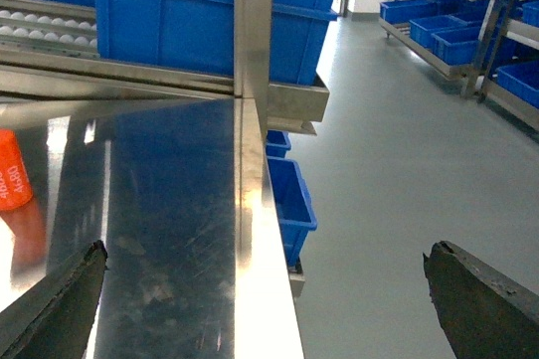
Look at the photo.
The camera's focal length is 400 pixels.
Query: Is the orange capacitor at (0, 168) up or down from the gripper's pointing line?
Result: Down.
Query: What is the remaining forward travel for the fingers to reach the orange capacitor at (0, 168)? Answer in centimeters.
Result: 28.5 cm.
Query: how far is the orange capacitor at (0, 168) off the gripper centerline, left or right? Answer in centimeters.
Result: Left by 26.2 cm.
